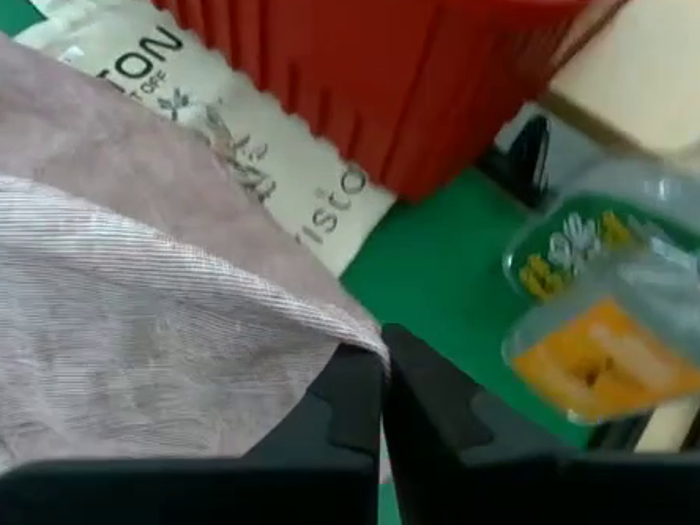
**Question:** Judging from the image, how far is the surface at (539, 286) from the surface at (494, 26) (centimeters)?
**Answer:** Around 19.6 cm.

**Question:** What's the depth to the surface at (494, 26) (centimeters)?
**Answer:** The surface at (494, 26) sits about 24.1 cm away.

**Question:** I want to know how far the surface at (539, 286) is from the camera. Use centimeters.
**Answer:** It's about 37.2 cm away.

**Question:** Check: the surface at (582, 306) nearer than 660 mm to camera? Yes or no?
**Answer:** Yes

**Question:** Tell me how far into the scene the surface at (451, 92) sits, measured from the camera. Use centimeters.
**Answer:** Around 29.2 cm.

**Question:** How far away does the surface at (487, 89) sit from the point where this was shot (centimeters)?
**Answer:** 29.7 cm, roughly.

